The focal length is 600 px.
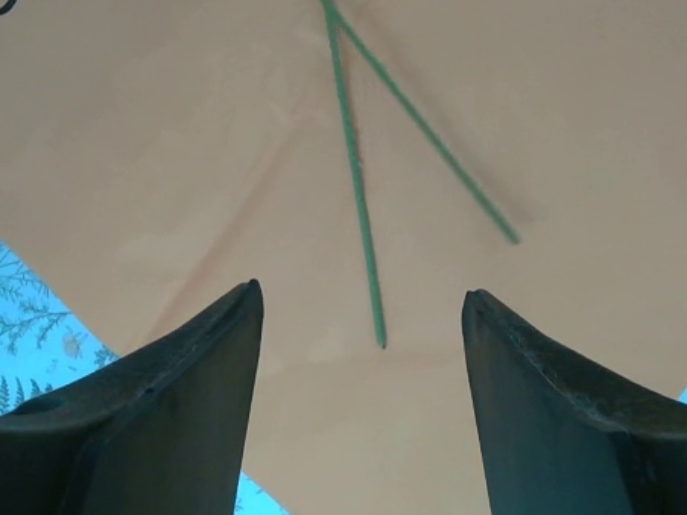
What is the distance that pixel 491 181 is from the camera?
35.4 centimetres

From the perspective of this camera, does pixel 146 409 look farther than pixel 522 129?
No

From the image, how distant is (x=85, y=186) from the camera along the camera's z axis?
0.435 metres

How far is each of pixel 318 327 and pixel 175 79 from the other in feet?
0.657

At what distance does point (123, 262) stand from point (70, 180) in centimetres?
7.6

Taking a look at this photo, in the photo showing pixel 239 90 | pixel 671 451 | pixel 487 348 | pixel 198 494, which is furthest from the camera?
pixel 239 90

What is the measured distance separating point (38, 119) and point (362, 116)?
25.0 centimetres

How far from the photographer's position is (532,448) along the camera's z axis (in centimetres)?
8.9

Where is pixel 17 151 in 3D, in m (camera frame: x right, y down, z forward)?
(-0.245, -0.080, 0.453)

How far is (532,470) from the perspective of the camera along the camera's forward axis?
0.292ft

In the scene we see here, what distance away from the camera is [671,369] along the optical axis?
0.324 m

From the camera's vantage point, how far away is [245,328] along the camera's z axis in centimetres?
13.0

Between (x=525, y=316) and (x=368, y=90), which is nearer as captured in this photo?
(x=525, y=316)

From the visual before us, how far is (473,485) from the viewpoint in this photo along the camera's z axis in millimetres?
356

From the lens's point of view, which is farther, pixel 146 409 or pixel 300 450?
pixel 300 450

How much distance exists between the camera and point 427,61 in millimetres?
367

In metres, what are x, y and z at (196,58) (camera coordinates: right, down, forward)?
(-0.102, -0.139, 0.413)

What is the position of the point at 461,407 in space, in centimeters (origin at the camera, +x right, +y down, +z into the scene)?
(7.0, 8.9, 35.6)

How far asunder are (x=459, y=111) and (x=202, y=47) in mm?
185

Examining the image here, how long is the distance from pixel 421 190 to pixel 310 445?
0.174 meters

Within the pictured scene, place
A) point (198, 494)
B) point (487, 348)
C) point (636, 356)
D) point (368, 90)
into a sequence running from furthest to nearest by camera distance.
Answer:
point (368, 90)
point (636, 356)
point (487, 348)
point (198, 494)

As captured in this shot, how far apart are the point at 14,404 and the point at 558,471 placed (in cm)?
46.3

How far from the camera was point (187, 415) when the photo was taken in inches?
3.62
